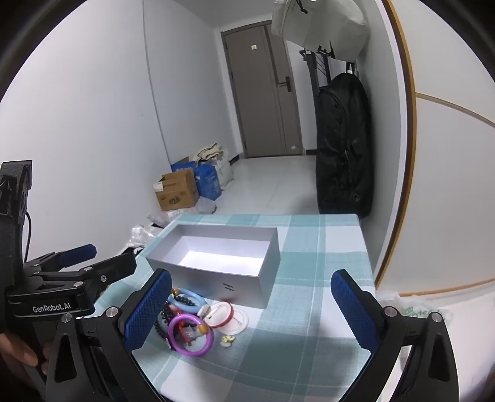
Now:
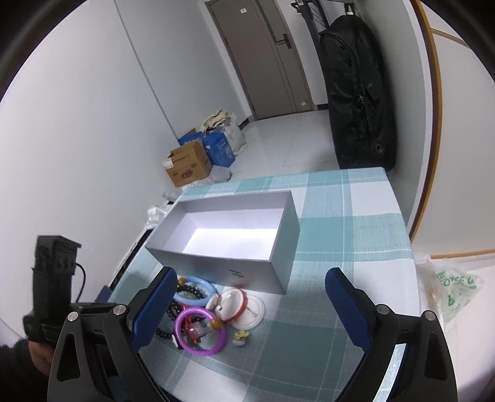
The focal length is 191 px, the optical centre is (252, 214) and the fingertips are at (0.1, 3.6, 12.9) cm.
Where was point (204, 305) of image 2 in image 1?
[196, 312]
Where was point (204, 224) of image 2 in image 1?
[197, 247]
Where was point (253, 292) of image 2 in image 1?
[238, 306]
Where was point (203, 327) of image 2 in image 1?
[194, 332]
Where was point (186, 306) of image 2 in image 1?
[179, 311]
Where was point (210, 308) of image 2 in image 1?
[201, 316]
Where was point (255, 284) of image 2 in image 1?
[241, 299]
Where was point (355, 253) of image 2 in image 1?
[324, 280]
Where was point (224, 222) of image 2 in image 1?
[216, 248]
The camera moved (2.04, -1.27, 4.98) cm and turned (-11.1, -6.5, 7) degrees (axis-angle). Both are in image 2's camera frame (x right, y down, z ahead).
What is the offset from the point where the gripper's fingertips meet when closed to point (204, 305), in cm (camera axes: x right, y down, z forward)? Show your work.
In image 1: (196, 312)
Lens distortion: too large to triangulate
Depth by eye ~ 18.1 cm
Right of the camera ~ -5.0 cm
Down from the camera ~ 9.6 cm
From the fingertips = (right, down, depth) - fingertips = (-5.0, 9.6, 18.1) - (0.1, 3.6, 12.9) = (-5.1, 6.0, 5.2) cm
If I closed now, would that point be between the fingertips? no
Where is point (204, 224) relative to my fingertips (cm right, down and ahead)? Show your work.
In image 1: (197, 247)
Lens distortion: too large to triangulate
Depth by eye ~ 31.1 cm
Right of the camera ~ -7.9 cm
Down from the camera ~ 1.5 cm
From the fingertips = (right, down, depth) - fingertips = (-7.9, 1.5, 31.1) - (0.1, 3.6, 12.9) = (-8.0, -2.1, 18.2) cm
If I closed now, would that point be between the fingertips? no
